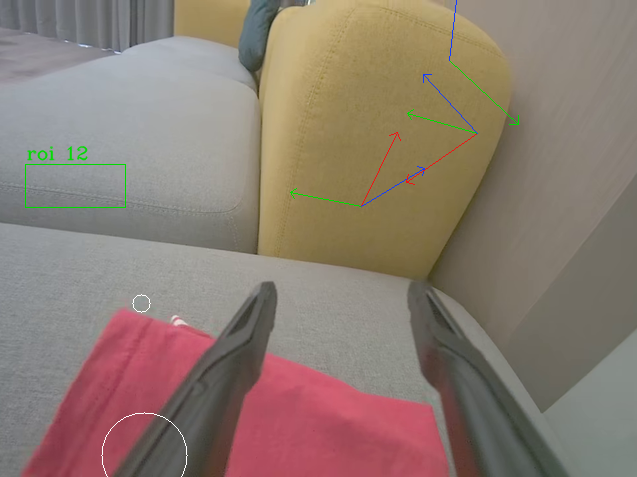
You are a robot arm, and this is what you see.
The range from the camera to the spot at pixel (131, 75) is 960 mm.
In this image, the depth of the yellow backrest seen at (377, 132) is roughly 420 mm.
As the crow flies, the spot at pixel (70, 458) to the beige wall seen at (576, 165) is 510 mm.
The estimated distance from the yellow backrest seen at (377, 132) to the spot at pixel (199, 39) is 2214 mm.
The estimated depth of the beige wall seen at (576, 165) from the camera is 372 mm.
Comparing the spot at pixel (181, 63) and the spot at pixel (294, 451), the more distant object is the spot at pixel (181, 63).
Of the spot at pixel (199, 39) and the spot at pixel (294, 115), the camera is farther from the spot at pixel (199, 39).
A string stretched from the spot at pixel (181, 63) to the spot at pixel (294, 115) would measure 1119 mm.
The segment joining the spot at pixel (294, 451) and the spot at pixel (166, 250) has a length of 274 mm.
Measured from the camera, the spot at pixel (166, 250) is 369 mm away.
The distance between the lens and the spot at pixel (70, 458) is 136 mm.
